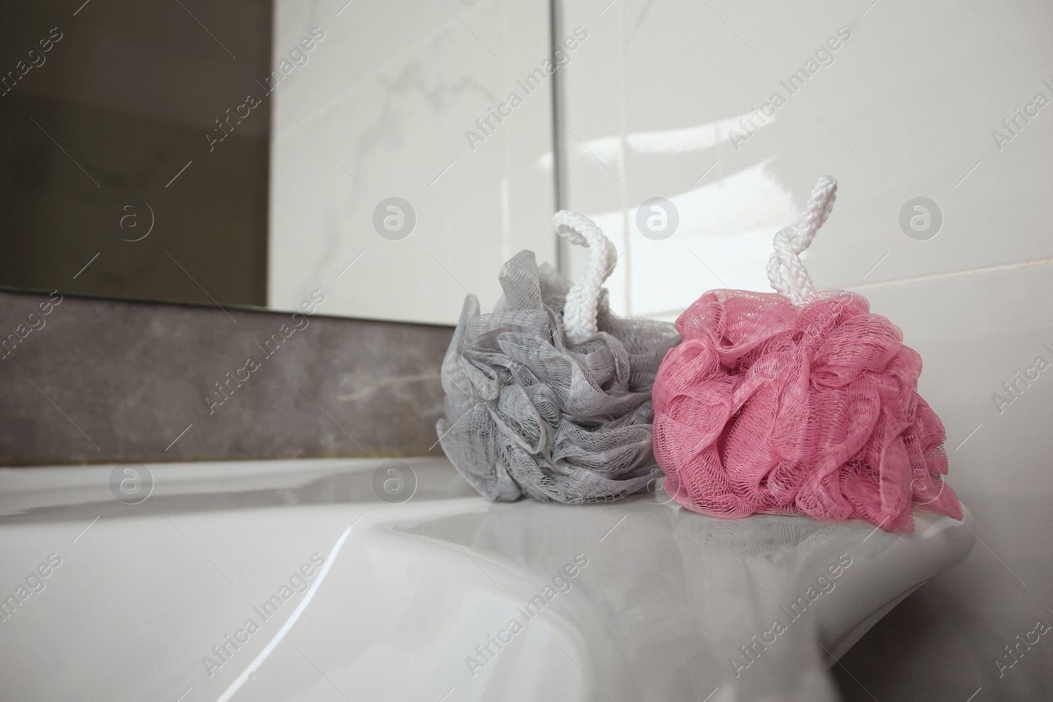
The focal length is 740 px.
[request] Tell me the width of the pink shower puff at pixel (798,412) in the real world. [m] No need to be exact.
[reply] 0.11 m.
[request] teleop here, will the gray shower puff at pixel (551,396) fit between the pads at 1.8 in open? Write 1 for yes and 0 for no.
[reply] 0
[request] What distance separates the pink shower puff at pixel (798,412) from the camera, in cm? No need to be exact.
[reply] 25 cm.
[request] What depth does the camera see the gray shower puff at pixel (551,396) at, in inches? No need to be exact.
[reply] 13 in.
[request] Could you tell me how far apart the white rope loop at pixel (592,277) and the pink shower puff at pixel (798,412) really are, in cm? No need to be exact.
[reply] 11 cm.
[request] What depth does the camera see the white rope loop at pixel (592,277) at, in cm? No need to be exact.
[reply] 33 cm.
